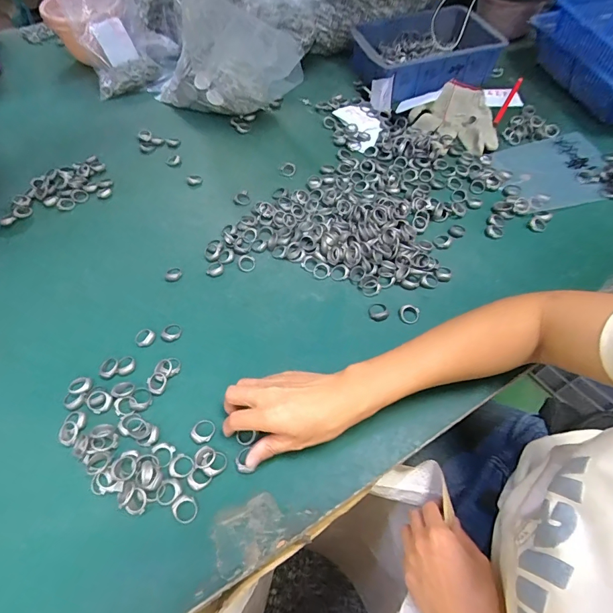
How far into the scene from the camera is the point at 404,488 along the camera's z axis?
0.427 metres

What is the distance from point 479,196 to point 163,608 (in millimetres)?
612

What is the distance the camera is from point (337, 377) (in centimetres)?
36.6

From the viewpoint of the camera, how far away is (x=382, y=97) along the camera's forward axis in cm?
71.1

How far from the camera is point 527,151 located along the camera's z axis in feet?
2.085

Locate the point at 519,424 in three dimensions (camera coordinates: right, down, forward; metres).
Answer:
(0.293, 0.163, 0.532)

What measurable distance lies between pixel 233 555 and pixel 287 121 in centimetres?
67.9

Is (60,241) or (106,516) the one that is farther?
(60,241)

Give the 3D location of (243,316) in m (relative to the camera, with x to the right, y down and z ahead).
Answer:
(-0.077, 0.012, 0.468)

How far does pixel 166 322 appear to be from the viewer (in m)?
0.467

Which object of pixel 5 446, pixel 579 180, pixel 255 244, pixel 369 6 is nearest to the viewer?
pixel 5 446

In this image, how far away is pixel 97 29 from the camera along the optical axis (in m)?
0.750

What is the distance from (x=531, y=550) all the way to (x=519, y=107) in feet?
2.374

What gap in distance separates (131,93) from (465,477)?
922 millimetres

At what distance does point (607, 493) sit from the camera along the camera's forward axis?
0.248 metres

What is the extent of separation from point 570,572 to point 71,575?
394 millimetres

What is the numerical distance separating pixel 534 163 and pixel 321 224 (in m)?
0.376

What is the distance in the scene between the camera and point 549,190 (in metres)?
0.574

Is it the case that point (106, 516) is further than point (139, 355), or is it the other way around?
point (139, 355)

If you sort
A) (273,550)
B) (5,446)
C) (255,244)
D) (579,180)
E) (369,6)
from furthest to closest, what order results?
(369,6)
(579,180)
(255,244)
(5,446)
(273,550)

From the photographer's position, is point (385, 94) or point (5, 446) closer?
point (5, 446)

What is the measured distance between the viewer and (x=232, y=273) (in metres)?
0.509

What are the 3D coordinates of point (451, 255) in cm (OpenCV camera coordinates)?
(19.2, -6.8, 51.3)
